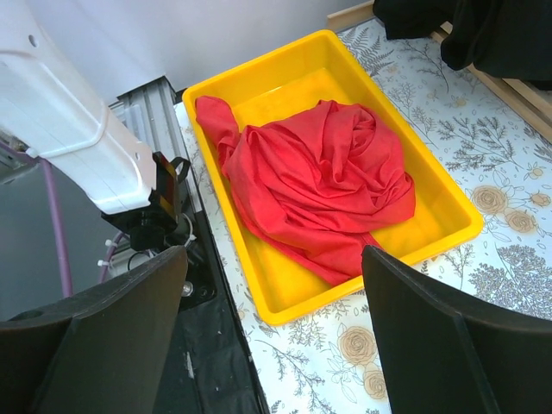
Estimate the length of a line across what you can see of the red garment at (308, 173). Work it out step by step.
Physical span ≈ 20.3 cm
Endpoints: (236, 206), (394, 134)
Span in the image = √((394 − 236)² + (206 − 134)²) = 174 px
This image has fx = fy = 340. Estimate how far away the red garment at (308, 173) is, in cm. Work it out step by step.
Depth = focal length × physical span ÷ span in the image = 340 × 20.3 ÷ 174 = 39.7 cm
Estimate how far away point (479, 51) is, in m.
0.343
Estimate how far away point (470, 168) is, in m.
0.432
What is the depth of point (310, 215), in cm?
39.2
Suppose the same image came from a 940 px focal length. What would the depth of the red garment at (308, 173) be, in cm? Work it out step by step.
Depth = focal length × physical span ÷ span in the image = 940 × 20.3 ÷ 174 = 109.7 cm
